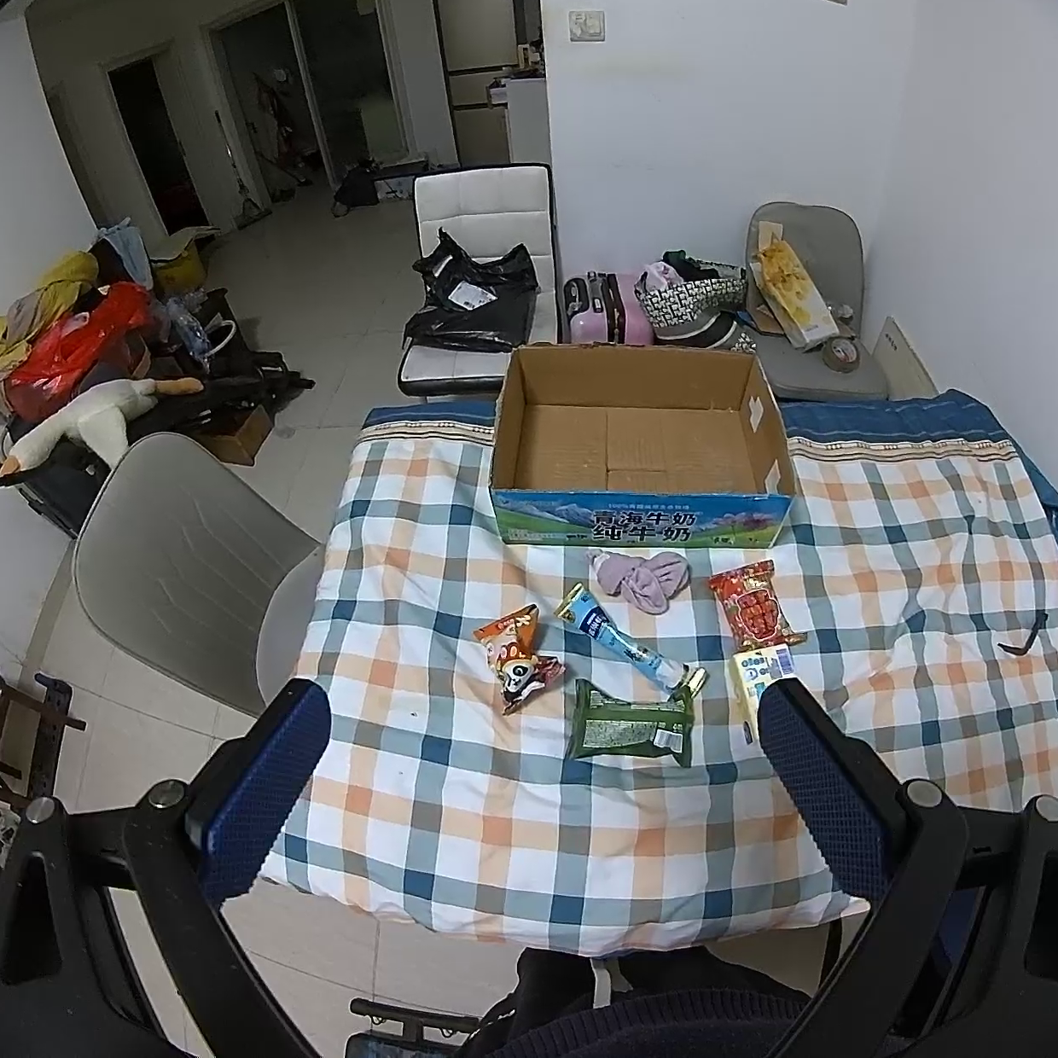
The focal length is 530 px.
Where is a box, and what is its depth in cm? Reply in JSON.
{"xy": [615, 444], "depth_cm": 70.2}
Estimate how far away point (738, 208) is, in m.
1.21
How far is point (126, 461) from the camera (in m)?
0.63
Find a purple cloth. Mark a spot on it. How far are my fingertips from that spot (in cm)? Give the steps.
Where the fingertips would meet: at (538, 664), depth ≈ 13.1 cm
Purple cloth: at (644, 582), depth ≈ 56.1 cm
Forward = object depth - fingertip depth = 56.1 - 13.1 = 43.0 cm
Right of the fingertips ≈ 11.4 cm
Down from the fingertips ≈ 2.5 cm
Distance = √(forward² + right² + down²) = √(43.0² + 11.4² + 2.5²) = 44.6 cm
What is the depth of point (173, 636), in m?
0.69
